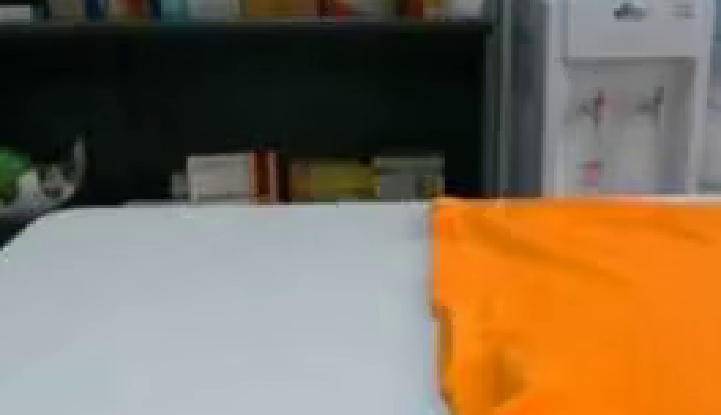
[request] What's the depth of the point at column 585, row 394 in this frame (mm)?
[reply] 373 millimetres
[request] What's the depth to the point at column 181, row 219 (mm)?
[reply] 637 millimetres
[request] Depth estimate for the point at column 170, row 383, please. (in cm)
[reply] 40.3 centimetres
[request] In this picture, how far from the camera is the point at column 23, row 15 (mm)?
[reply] 1793 millimetres
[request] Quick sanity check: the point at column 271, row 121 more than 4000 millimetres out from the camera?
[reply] No
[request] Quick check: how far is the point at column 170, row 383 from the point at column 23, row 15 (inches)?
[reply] 61.3 inches
